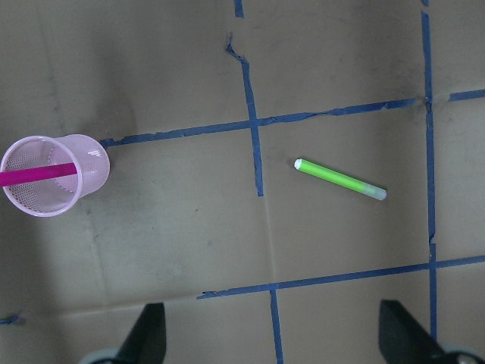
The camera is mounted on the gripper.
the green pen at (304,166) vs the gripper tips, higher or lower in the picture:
higher
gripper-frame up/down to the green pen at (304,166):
0.050 m up
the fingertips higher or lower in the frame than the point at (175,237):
lower
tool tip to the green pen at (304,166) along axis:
0.320 m
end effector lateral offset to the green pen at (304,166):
0.068 m right
